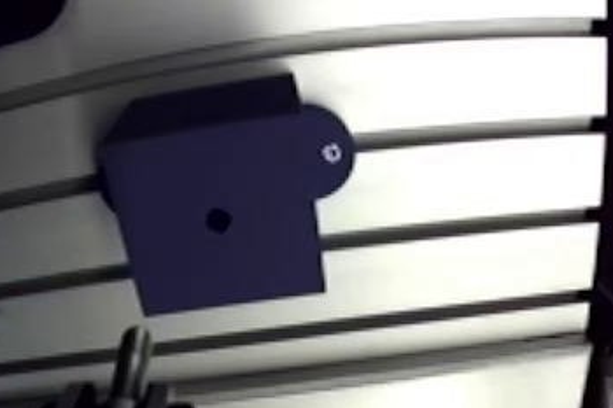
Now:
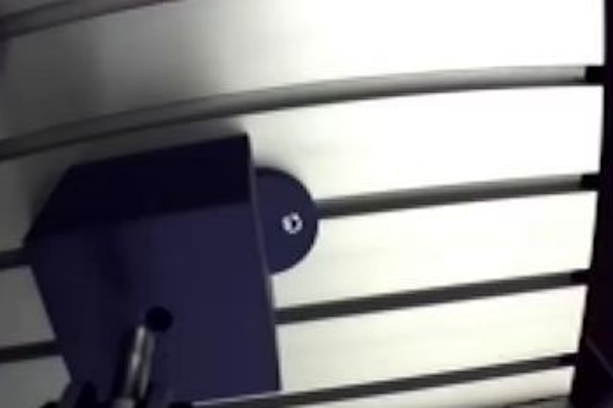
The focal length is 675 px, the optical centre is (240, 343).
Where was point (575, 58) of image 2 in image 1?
[581, 12]
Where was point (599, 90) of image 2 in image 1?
[604, 41]
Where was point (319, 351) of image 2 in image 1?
[354, 278]
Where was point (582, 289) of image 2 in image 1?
[595, 227]
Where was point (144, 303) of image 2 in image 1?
[206, 210]
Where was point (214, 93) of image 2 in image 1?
[263, 36]
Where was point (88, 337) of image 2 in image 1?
[152, 236]
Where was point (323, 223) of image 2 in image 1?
[359, 155]
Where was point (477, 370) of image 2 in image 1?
[499, 303]
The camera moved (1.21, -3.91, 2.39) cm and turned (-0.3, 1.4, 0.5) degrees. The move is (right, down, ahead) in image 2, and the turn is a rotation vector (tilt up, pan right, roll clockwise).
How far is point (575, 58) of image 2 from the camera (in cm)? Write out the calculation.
Match in image 1: (581, 12)
Lens distortion: too large to triangulate
Depth by eye ≈ 23.5 cm
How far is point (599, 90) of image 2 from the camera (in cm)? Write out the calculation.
Match in image 1: (604, 41)
Lens distortion: too large to triangulate
Depth by eye ≈ 24.4 cm
